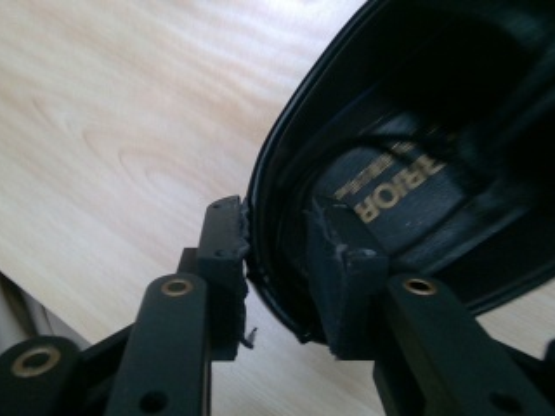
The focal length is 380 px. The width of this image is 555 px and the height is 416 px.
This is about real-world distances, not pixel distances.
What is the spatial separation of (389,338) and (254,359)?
157mm

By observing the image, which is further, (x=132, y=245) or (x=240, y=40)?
(x=132, y=245)

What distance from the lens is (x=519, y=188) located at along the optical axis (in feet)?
0.465

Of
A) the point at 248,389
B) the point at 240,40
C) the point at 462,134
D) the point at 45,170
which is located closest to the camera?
the point at 462,134

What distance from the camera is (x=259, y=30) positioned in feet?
0.621

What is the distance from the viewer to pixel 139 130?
0.215 m

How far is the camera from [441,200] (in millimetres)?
157

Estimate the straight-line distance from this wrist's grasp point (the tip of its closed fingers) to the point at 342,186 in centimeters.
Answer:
5.9

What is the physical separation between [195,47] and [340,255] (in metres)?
0.166

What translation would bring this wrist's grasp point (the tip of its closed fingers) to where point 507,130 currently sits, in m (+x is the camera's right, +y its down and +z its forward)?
(0.089, -0.036, 0.039)

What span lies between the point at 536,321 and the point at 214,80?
189 mm

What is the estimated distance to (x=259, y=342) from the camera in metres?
0.210

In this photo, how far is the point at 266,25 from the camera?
0.188 metres

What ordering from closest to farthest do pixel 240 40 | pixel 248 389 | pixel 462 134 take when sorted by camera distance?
pixel 462 134 < pixel 240 40 < pixel 248 389

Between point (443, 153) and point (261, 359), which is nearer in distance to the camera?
point (443, 153)

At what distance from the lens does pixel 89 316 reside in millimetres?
244

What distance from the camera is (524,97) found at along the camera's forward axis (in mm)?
150

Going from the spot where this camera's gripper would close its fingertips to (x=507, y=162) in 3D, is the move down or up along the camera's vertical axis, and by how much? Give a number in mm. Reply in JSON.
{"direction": "up", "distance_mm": 23}

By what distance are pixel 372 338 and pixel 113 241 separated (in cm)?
19.5

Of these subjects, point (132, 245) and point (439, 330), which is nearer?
point (439, 330)

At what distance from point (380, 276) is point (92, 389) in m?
0.055

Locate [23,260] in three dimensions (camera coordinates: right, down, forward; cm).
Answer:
(-18.3, 3.8, 25.6)

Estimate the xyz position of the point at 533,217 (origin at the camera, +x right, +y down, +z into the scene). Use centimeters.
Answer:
(9.4, 0.3, 14.6)

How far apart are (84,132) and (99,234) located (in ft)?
0.214

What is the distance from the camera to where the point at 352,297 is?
0.077 m

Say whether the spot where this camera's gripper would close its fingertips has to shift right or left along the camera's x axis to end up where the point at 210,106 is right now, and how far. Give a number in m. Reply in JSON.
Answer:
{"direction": "left", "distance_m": 0.035}

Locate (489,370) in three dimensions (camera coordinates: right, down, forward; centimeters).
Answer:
(2.9, 2.2, 5.4)
